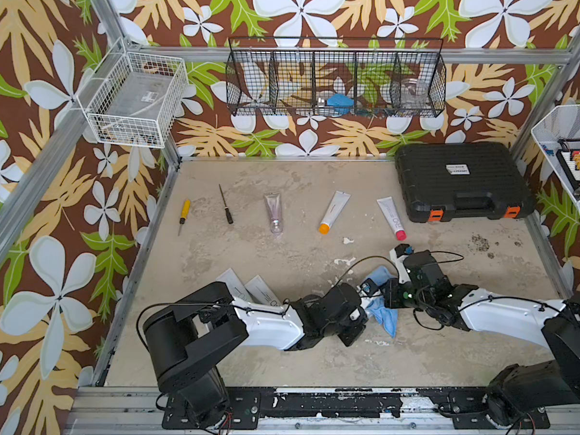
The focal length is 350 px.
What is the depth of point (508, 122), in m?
1.158
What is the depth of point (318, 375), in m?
0.806
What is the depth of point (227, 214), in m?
1.071
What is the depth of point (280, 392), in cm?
78.8
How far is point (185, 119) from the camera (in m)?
1.141
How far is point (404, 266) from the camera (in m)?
0.747
